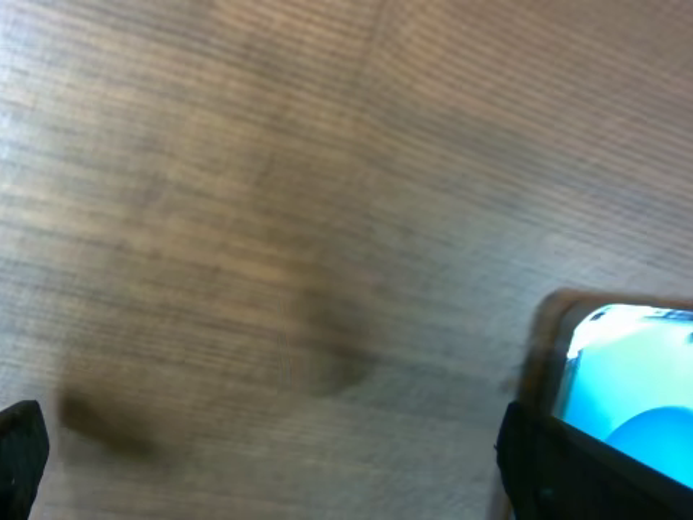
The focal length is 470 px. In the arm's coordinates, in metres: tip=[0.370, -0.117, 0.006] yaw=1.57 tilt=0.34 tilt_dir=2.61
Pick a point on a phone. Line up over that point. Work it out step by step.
Phone: at (644, 376)
Going straight down, the gripper lands at: (260, 388)
Gap right in the image ≈ 0.102 m
Gap up in the image ≈ 0.000 m
Image right, in the arm's axes = (cos(yaw), sin(yaw)) = (cos(1.57), sin(1.57)) = (0.001, 1.000)
Image up, in the arm's axes = (-sin(yaw), cos(yaw)) = (-1.000, 0.001)
Move = gap right · image right + gap up · image up = 0.102 · (0.001, 1.000) + 0.000 · (-1.000, 0.001) = (0.000, 0.102) m
New position = tip + move = (0.370, -0.117) + (0.000, 0.102) = (0.370, -0.015) m
Distance to move = √(0.000² + 0.102²) = 0.102 m
Lined up before the move (within 0.02 m)? 0.102 ≥ 0.02, so no
